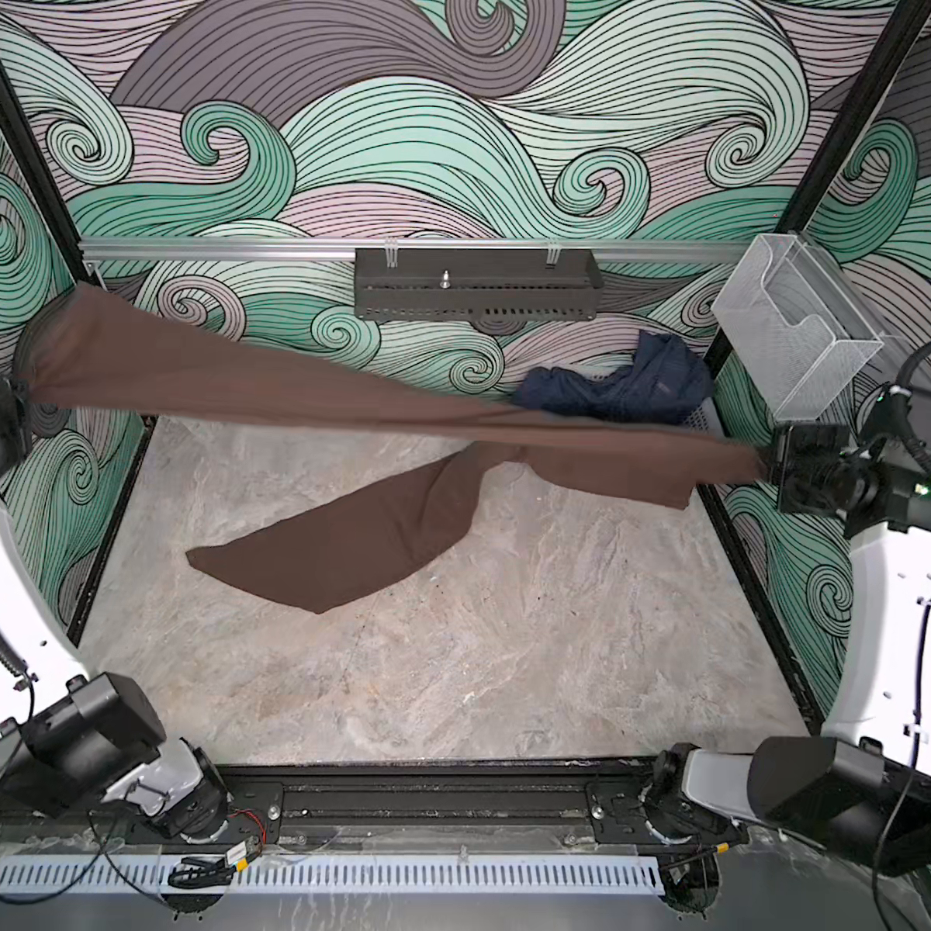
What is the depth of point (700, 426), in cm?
112.9
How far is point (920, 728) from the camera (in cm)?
38.4
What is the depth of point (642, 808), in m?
0.747
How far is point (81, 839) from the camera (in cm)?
72.8
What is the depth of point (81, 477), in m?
1.027
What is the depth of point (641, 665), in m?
0.892
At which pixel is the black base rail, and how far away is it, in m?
(261, 793), 0.757 m
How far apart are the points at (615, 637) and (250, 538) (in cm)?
65.0
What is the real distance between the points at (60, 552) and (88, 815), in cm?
41.0
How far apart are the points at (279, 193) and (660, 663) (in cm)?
97.7
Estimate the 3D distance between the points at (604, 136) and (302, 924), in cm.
115.7
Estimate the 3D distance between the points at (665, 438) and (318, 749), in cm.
63.3
